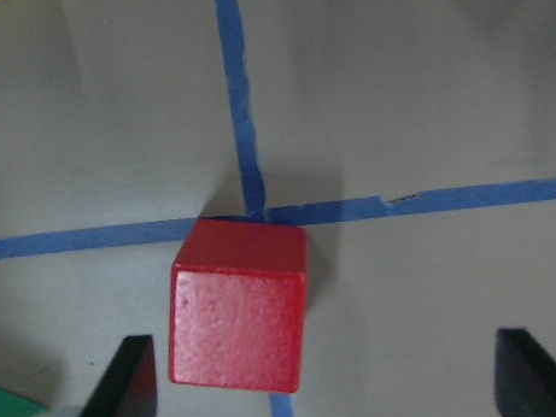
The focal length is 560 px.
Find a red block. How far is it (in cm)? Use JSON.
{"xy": [238, 281], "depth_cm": 20.2}
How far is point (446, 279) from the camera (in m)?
0.248
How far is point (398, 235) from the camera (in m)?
0.245
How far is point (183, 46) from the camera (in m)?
0.234
